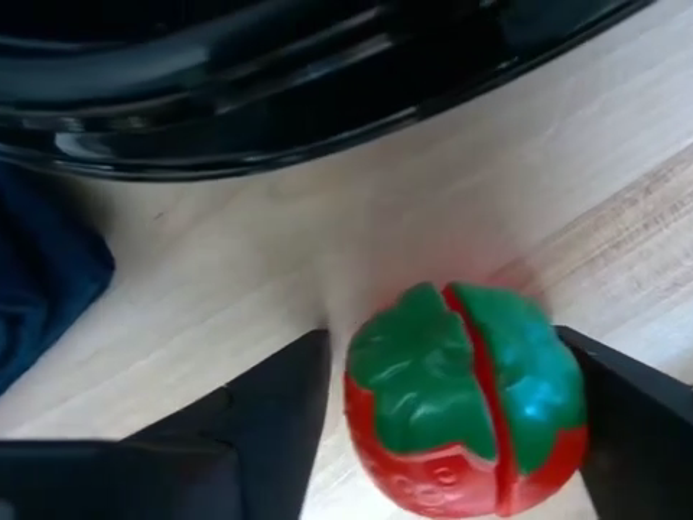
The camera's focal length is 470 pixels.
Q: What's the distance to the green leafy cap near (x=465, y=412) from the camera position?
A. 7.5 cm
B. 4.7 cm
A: A.
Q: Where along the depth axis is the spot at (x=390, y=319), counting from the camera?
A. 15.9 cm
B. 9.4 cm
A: B.
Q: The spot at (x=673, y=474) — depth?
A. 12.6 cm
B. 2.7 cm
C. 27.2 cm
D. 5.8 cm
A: D.
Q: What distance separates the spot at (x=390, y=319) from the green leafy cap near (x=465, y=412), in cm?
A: 2.5 cm
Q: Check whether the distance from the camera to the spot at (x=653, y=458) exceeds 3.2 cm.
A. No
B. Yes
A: B.
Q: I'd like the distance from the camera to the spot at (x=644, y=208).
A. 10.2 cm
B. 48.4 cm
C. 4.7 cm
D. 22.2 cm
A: A.
